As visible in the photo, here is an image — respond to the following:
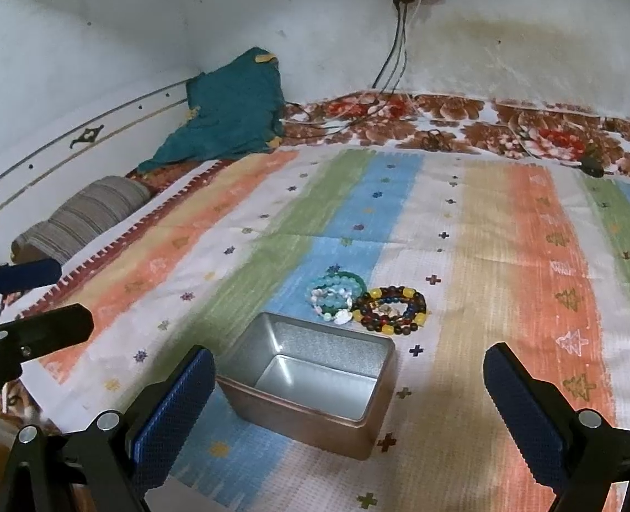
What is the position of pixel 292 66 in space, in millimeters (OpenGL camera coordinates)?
(-101, 708, -1134)

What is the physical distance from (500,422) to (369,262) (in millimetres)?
286

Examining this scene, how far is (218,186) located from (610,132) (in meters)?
1.119

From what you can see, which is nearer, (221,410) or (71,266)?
(221,410)

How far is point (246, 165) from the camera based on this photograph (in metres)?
0.884

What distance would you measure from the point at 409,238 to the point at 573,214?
0.331m

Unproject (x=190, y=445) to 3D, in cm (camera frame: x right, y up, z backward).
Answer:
(-12.8, -18.4, -28.1)

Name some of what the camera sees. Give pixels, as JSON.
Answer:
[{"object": "dark bracelet", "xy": [392, 310]}, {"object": "teal bracelet", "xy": [335, 296]}]

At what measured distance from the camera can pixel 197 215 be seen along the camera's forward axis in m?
0.705

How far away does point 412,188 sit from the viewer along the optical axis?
0.641 meters

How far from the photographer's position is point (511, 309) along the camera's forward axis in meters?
0.360

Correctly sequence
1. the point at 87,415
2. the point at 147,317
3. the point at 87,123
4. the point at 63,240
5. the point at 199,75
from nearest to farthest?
the point at 87,415 < the point at 147,317 < the point at 63,240 < the point at 87,123 < the point at 199,75

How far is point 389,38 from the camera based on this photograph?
0.932 metres

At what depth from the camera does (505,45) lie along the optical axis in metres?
0.770

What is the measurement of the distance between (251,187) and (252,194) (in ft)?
0.129

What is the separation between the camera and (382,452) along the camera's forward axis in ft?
0.838

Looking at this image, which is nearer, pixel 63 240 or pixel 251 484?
pixel 251 484

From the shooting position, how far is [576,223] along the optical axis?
46.8 centimetres
